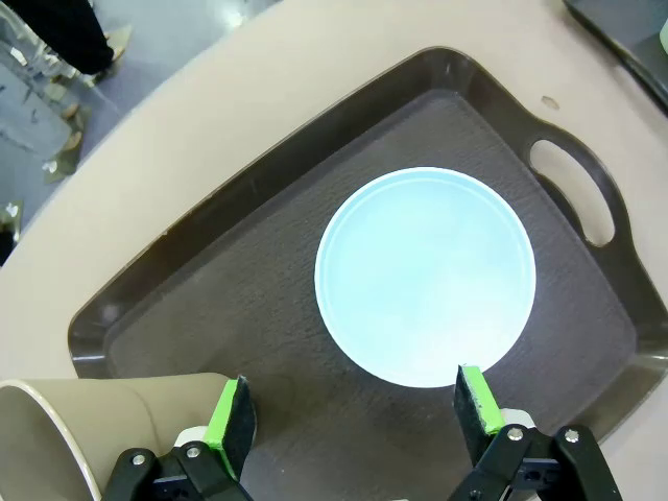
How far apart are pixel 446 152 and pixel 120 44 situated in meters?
2.103

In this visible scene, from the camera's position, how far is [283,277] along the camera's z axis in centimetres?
25.3

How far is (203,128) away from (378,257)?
197 millimetres

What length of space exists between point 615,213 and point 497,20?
7.71 inches

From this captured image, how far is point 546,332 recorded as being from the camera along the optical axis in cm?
21.8

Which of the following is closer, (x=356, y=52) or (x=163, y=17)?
(x=356, y=52)

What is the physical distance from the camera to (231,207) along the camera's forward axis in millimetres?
257

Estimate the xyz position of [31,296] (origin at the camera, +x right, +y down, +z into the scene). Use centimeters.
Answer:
(-31.0, 4.3, 30.1)

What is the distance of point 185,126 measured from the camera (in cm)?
29.7

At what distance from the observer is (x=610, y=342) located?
8.17 inches

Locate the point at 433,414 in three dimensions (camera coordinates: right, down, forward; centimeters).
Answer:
(6.4, 10.2, 22.2)

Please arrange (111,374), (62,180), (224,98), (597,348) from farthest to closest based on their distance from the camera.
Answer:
(62,180) > (224,98) > (111,374) > (597,348)

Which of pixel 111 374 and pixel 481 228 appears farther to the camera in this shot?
pixel 111 374

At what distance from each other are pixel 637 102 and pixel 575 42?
0.077 meters

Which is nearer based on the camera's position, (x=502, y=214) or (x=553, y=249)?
(x=502, y=214)

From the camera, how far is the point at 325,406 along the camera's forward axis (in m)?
0.234

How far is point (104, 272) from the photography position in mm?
286

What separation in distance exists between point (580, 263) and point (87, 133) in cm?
196.5

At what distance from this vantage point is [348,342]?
185 millimetres

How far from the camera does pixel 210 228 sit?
0.855 feet

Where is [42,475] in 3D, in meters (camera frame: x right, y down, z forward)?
(-0.141, 0.106, 0.120)

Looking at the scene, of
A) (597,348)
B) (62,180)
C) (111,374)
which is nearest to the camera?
(597,348)

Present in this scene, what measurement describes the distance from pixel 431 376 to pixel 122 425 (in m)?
0.138
